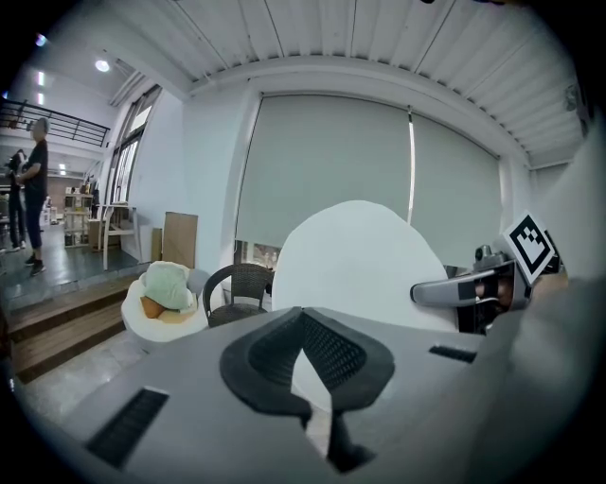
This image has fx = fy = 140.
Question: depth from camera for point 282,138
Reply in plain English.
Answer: Point 282,138 sits 1.35 meters from the camera.

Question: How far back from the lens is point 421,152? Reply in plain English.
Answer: The estimated depth of point 421,152 from the camera is 1.14 meters.

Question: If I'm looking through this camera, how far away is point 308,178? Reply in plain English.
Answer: Point 308,178 sits 1.35 meters from the camera.

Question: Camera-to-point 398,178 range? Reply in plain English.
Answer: The depth of point 398,178 is 1.21 meters.

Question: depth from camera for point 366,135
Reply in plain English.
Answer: From where the picture was taken, point 366,135 is about 1.22 meters away.

